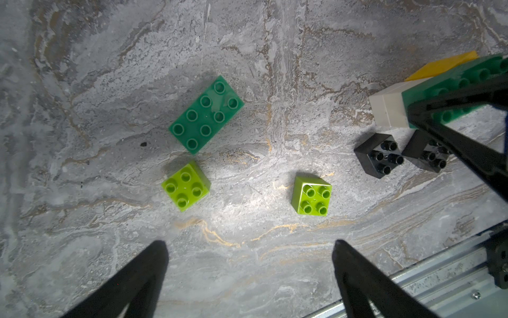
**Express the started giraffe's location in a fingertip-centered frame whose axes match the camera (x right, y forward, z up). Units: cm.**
(13.4, 7.4, 8.7)

